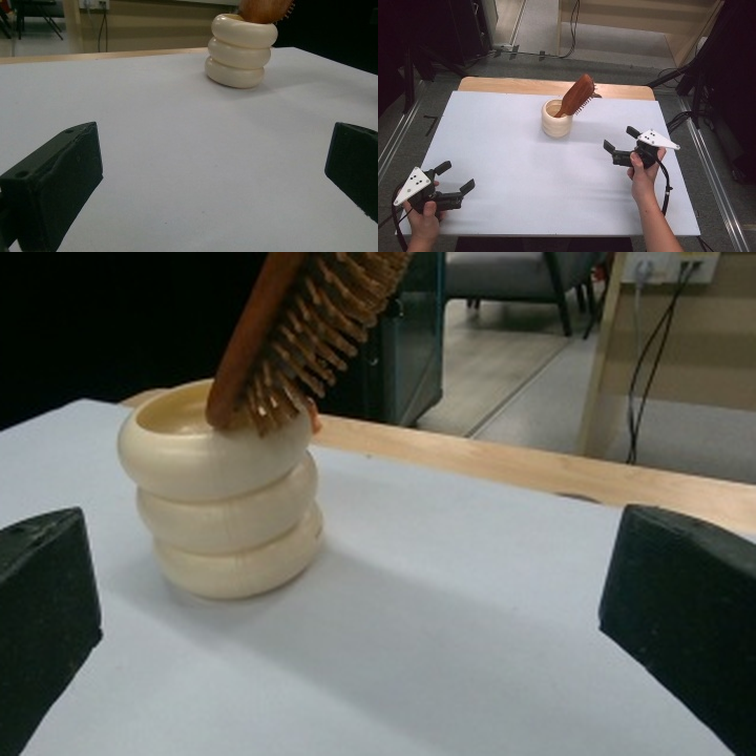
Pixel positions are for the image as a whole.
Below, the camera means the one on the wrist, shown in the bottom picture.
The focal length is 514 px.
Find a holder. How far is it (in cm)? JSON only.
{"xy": [222, 500], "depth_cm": 25.1}
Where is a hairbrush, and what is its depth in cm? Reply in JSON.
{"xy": [302, 326], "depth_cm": 19.5}
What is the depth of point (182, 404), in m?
0.30
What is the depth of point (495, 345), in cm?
292.3
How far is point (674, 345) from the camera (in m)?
1.18
